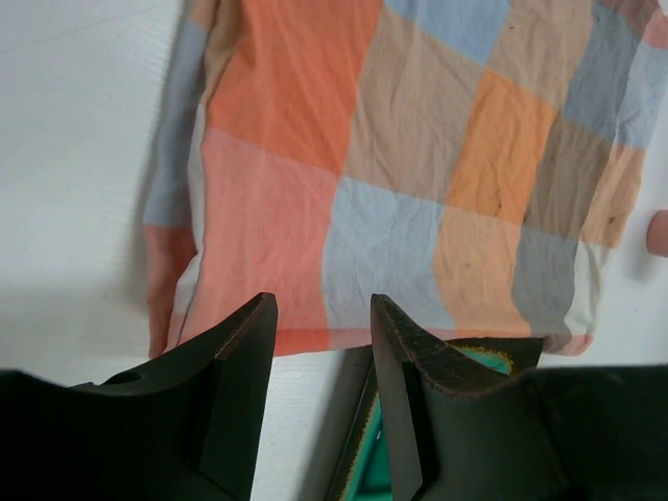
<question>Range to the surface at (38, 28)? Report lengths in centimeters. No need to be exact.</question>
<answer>17 centimeters or so.</answer>
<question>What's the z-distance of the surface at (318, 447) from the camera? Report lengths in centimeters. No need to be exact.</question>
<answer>The camera is 31 centimeters from the surface at (318, 447).</answer>
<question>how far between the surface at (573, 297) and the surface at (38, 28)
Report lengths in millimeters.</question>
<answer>About 479 millimeters.</answer>
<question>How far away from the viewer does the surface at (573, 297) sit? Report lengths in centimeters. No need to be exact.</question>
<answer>43 centimeters from the camera.</answer>
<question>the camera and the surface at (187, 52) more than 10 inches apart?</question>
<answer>No.</answer>
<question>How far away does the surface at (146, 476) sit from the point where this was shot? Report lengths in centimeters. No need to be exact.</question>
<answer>The depth is 6 centimeters.</answer>
